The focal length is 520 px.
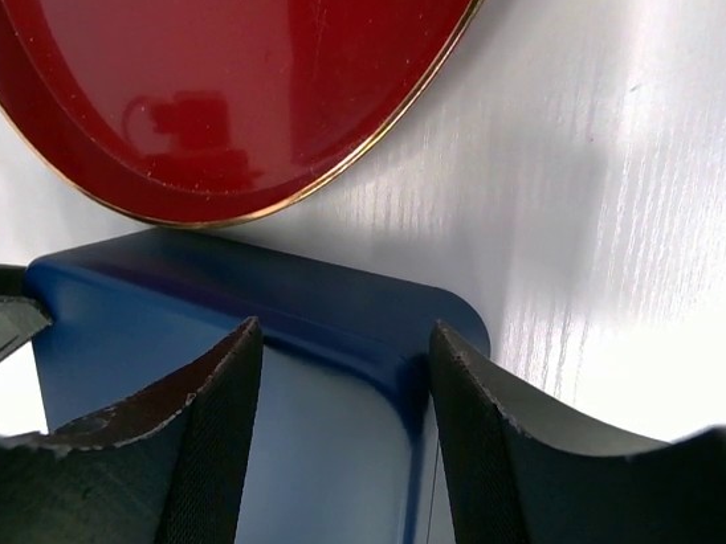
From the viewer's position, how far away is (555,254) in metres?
0.168

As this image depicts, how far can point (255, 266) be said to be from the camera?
20.1 cm

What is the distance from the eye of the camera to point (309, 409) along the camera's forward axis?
0.488ft

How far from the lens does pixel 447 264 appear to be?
0.187 meters

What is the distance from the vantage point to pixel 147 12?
21.7 cm

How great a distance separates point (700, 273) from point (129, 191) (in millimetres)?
227

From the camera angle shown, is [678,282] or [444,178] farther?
[444,178]

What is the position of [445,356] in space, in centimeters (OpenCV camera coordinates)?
(1.9, 2.0, 12.2)

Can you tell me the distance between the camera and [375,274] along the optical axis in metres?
0.200

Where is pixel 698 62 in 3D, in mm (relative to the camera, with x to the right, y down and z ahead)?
(89, -55, 137)

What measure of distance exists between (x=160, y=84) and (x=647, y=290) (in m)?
0.207

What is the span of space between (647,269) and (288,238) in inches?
5.23

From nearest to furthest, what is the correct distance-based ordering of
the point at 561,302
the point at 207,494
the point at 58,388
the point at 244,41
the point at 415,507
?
the point at 207,494
the point at 415,507
the point at 561,302
the point at 244,41
the point at 58,388

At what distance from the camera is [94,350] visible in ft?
0.658

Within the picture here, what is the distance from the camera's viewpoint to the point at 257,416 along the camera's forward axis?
0.161 m

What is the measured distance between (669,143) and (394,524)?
131 mm

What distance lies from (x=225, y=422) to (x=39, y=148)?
21.4 cm

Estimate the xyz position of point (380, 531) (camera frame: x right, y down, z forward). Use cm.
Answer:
(0.5, 7.3, 14.6)

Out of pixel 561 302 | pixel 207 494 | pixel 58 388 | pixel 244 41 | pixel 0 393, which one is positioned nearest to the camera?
pixel 207 494

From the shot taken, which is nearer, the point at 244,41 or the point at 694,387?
the point at 694,387

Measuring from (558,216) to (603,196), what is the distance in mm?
14

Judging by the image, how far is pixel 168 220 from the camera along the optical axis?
0.707 feet

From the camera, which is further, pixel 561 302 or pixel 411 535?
pixel 561 302
